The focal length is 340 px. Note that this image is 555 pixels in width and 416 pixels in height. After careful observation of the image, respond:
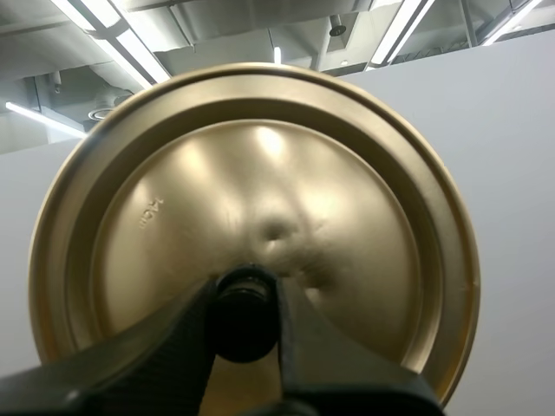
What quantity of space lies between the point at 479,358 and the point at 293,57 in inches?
127.00

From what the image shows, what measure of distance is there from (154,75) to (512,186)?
8.463ft

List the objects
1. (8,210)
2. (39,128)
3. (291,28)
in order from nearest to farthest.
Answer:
1. (8,210)
2. (291,28)
3. (39,128)

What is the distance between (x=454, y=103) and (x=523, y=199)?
0.140 meters

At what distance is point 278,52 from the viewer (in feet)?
9.708

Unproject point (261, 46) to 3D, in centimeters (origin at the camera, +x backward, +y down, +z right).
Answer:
(-273.2, -131.1, -18.1)

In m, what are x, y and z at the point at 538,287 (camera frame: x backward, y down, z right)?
(-0.381, 0.092, 0.291)

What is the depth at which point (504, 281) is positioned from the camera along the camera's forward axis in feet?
1.249

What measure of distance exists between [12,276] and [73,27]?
83.66 inches

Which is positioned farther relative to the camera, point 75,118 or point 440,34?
point 440,34

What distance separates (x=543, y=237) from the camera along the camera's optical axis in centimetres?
39.0

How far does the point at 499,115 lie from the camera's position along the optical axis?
1.328 ft

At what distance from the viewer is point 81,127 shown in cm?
319.0

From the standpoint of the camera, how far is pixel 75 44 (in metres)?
2.129

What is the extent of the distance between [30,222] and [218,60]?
103.57 inches

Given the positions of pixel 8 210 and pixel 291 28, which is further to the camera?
pixel 291 28

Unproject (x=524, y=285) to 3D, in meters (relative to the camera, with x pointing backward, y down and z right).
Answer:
(-0.381, 0.090, 0.274)

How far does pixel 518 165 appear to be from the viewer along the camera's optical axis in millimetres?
399

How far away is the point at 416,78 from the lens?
41.4 centimetres

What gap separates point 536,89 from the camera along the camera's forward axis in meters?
0.407

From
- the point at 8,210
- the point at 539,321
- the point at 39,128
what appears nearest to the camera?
the point at 539,321

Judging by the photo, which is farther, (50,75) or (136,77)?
(50,75)

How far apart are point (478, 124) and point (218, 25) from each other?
219.4cm
